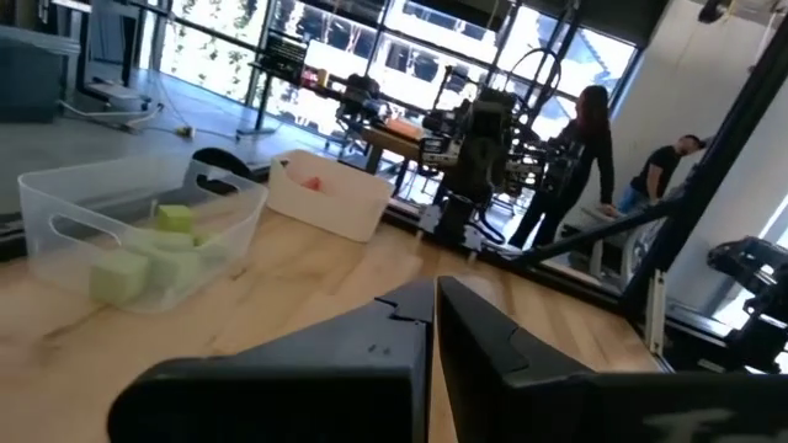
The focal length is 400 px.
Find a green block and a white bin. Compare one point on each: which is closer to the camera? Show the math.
Green block: at (121, 268), depth ≈ 31.6 cm
White bin: at (342, 208), depth ≈ 61.8 cm
Depths: 31.6 < 61.8
Answer: green block
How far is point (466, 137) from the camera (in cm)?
58.4
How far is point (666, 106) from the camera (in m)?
3.883
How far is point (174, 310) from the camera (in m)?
0.353
